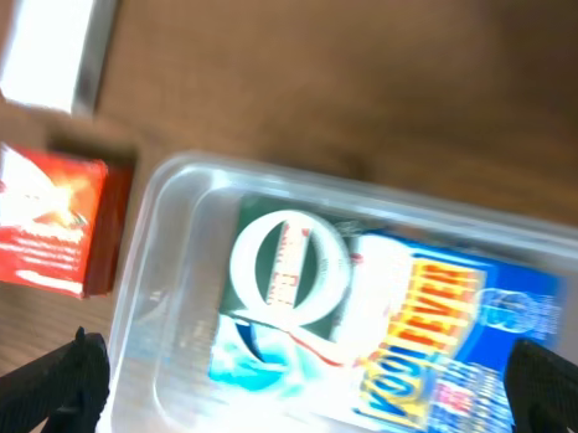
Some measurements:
how far left-right is the red box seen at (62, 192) relative to the hand
(Unit: cm)
=> left by 15.1
How far does the camera sit from the red box (cm)?
=> 24.7
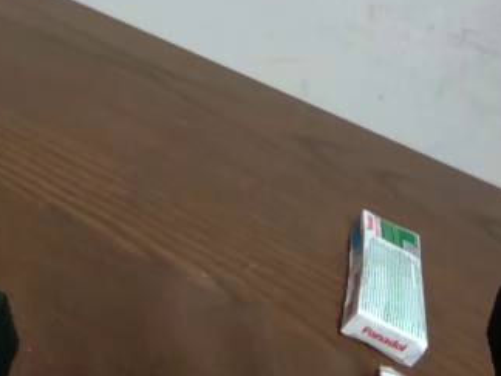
how far left-right is the green-and-white box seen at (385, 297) relative to the hand
(Unit: cm)
=> right by 9.6
How far does the camera sit from the green-and-white box (cm)?
=> 32.8
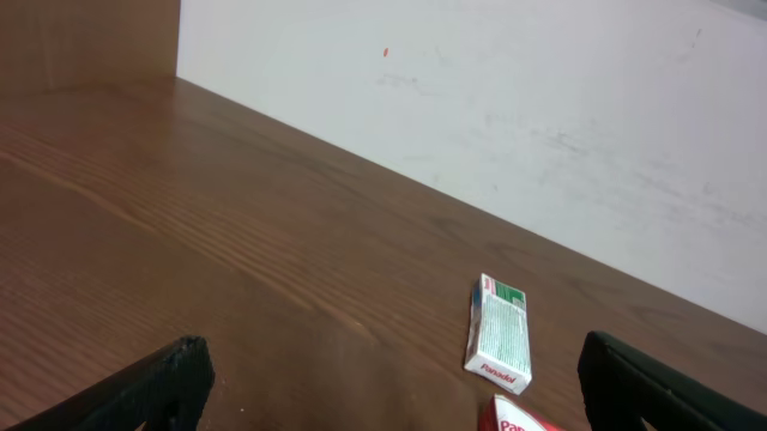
how far left-right is the green-and-white box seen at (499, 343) relative to the hand
(Unit: cm)
=> right by 9.5
How far does the camera sit from the green-and-white box (cm)?
=> 32.7
